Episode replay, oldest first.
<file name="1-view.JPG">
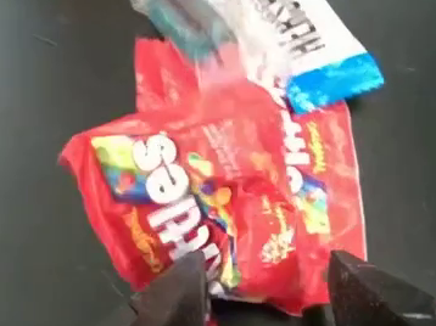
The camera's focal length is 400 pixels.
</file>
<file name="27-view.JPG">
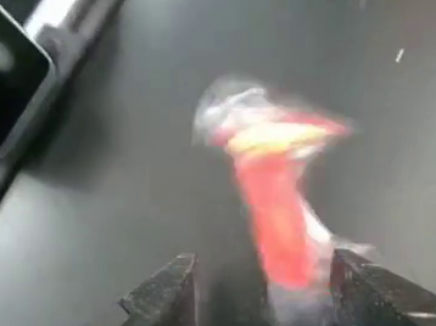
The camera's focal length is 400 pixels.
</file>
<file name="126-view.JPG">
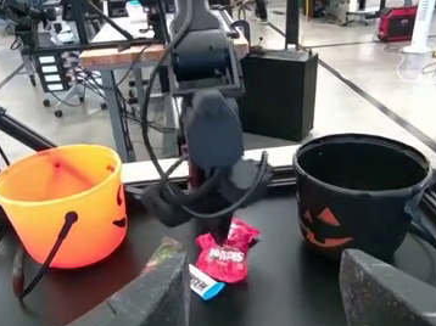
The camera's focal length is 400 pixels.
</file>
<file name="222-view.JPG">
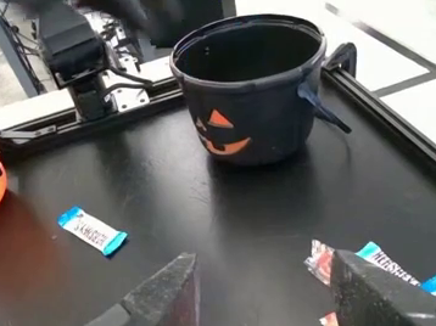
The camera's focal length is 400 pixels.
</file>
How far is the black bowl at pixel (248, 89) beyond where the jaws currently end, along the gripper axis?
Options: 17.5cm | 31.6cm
31.6cm
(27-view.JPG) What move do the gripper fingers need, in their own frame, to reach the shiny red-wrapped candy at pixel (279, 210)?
right: 0.7cm / up: 1.0cm / forward: 2.5cm
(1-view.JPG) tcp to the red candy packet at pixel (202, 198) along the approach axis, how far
0.8cm
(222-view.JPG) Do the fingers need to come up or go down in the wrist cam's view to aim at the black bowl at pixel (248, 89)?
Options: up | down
up
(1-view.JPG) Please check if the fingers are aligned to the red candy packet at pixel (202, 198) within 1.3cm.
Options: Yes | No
No
